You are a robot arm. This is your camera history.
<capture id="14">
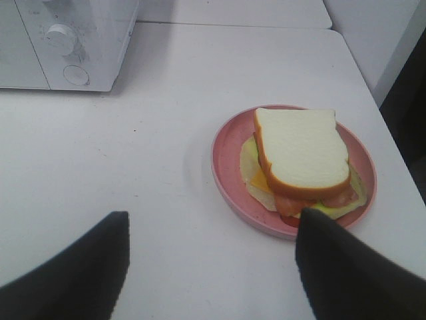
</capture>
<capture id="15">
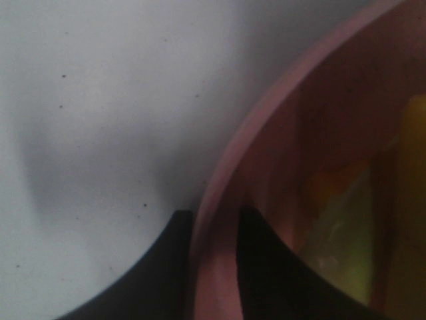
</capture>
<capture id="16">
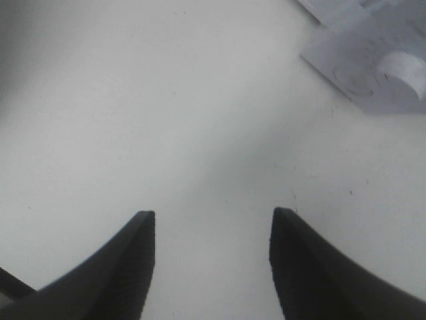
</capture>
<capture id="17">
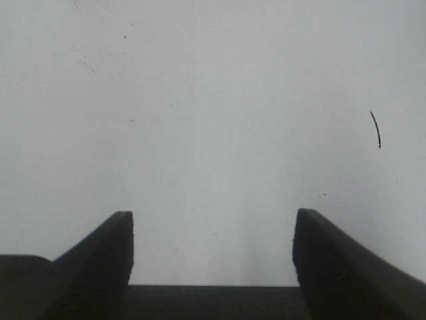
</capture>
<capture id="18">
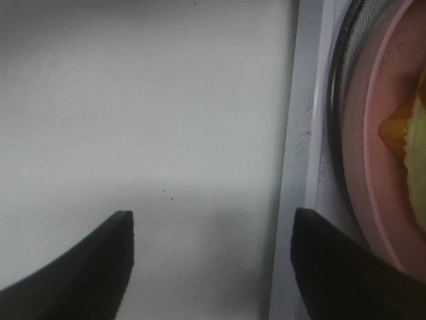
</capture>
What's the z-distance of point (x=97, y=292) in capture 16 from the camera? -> The camera is 6.9 cm from point (x=97, y=292) in capture 16.
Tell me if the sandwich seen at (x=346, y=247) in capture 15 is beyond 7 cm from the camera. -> Yes.
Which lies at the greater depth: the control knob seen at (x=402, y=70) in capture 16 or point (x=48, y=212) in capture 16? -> I'd go with point (x=48, y=212) in capture 16.
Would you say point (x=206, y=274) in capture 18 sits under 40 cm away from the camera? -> Yes.
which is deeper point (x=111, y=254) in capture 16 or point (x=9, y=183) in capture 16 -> Point (x=9, y=183) in capture 16 is the more distant one.
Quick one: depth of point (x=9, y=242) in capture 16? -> Somewhere near 29.5 cm.
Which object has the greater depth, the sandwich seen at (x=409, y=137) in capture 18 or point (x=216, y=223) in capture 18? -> That would be point (x=216, y=223) in capture 18.
